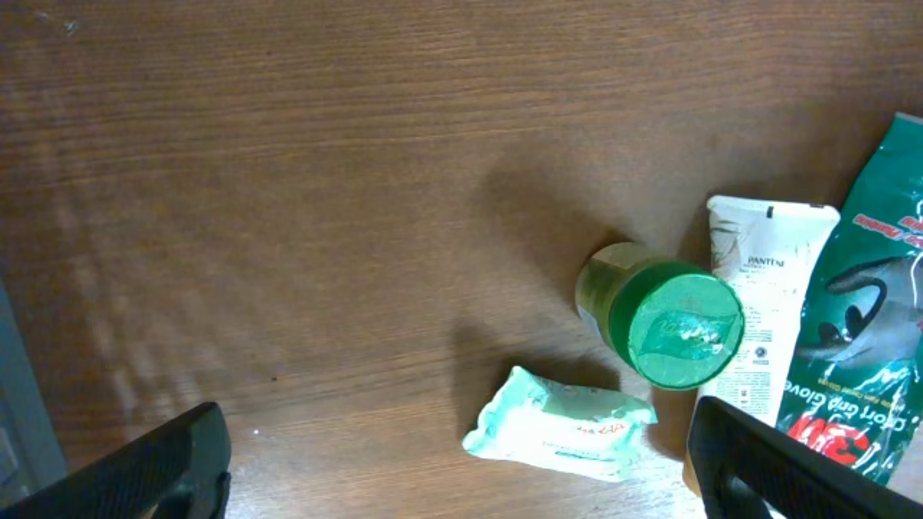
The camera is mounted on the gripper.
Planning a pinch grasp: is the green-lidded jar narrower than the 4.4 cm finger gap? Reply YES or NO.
NO
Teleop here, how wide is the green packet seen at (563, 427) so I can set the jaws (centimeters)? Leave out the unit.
5.6
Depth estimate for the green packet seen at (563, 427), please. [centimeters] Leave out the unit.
30.0
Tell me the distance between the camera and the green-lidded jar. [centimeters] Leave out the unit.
23.9
